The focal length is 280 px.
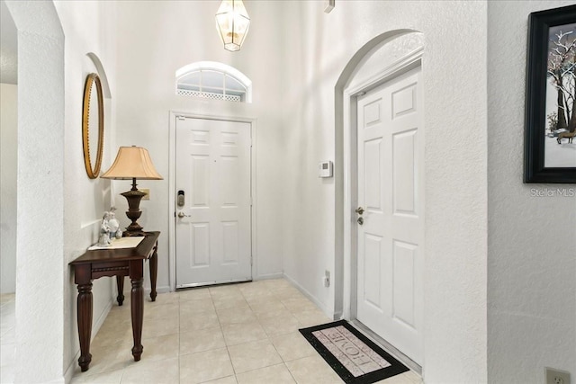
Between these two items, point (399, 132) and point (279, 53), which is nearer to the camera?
point (399, 132)

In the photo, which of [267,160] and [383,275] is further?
[267,160]

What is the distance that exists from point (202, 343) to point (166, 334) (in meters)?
0.36

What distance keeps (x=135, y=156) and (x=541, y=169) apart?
2777 mm

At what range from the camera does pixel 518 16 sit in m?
1.25

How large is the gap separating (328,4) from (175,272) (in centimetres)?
314

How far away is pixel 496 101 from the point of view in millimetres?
1273

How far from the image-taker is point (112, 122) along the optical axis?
290cm

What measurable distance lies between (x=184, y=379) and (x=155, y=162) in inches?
86.3

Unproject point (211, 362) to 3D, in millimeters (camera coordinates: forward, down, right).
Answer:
(1874, 1140, -507)

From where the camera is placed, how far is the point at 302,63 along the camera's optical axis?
311 centimetres

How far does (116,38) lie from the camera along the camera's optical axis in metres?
2.96

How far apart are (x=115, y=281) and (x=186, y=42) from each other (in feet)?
8.94

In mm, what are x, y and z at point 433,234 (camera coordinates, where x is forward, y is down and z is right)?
(1551, 233, 802)

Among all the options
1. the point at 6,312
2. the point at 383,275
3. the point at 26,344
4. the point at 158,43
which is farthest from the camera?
the point at 158,43

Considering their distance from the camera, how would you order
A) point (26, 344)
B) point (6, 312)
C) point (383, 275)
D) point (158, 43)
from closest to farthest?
point (26, 344) < point (383, 275) < point (6, 312) < point (158, 43)

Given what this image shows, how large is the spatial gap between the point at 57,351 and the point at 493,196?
2452 millimetres

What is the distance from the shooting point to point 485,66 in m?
1.29

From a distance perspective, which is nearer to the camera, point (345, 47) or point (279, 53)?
point (345, 47)

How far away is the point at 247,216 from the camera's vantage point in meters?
3.52

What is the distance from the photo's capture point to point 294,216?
336 cm

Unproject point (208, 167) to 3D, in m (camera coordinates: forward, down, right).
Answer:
(3.33, -0.29, -0.94)

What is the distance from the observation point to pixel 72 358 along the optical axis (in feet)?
5.76
